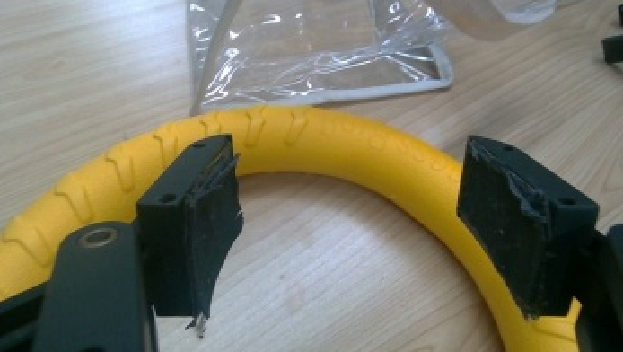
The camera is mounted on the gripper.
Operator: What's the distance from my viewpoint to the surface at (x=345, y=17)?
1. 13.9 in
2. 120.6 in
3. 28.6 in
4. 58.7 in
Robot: 1. 13.9 in
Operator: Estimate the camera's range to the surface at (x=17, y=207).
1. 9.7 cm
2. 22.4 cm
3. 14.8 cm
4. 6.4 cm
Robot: 2. 22.4 cm
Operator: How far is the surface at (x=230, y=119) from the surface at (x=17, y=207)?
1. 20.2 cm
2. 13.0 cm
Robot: 2. 13.0 cm
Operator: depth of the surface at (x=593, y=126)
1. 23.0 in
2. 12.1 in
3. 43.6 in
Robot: 2. 12.1 in
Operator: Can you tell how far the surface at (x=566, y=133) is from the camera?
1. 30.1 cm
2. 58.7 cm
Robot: 1. 30.1 cm
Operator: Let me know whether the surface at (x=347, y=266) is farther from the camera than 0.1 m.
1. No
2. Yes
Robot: 2. Yes
